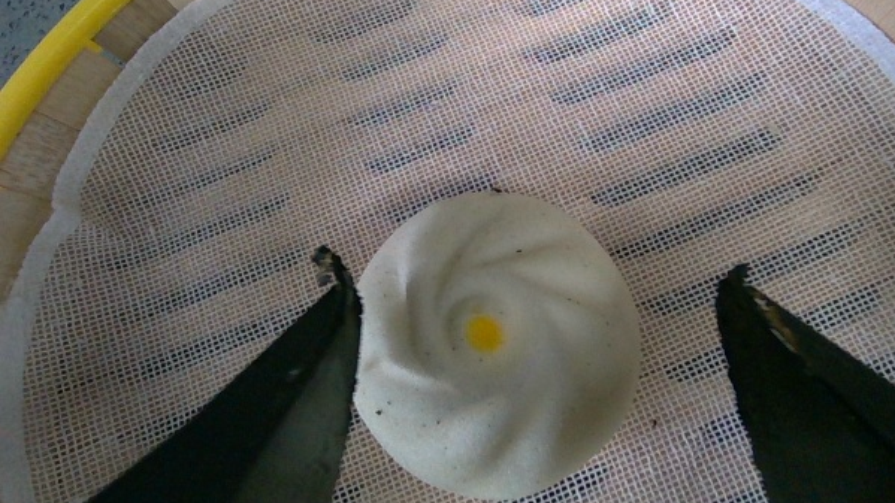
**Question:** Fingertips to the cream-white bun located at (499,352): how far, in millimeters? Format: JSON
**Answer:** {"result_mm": 11}

